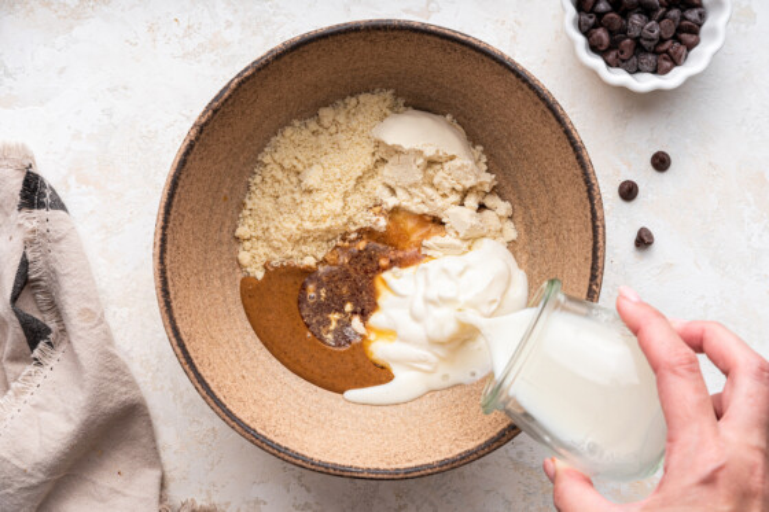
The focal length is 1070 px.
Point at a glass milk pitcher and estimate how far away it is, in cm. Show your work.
Location: (582, 389)
Endpoints: (529, 309), (644, 475)
Size in the image = √((644 - 529)² + (475 - 309)²) = 202 px
Actual size ≈ 8.6 cm
Distance = focal length · actual size / size in the image = 1070 · 8.6 / 202 = 45.6 cm
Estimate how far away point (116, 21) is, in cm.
60.5
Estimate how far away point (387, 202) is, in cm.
60.1
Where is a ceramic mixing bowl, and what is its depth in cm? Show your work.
Location: (220, 194)
Endpoints: (228, 420), (496, 50)
Size in the image = √((496 - 228)² + (420 - 50)²) = 457 px
Actual size ≈ 24.5 cm
Distance = focal length · actual size / size in the image = 1070 · 24.5 / 457 = 57.4 cm
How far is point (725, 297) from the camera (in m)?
0.606
